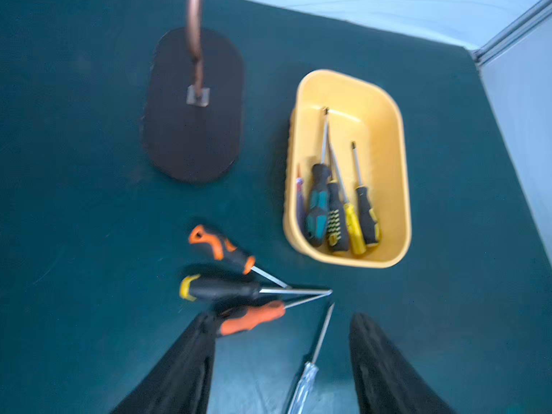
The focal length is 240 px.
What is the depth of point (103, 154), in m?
0.29
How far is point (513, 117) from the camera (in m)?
0.55
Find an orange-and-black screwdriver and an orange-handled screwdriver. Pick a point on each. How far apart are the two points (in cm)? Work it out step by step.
Orange-and-black screwdriver: pixel (213, 241), depth: about 27.6 cm
Orange-handled screwdriver: pixel (240, 319), depth: about 26.1 cm
Difference across the image: about 8.3 cm
Depth difference = 27.6 - 26.1 = 1.5 cm
Total distance = sqrt(difference across the image^2 + depth difference^2) = sqrt(8.3^2 + 1.5^2) = 8.4 cm
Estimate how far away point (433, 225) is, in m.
0.41
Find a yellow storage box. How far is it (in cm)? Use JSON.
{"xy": [365, 119], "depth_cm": 40.0}
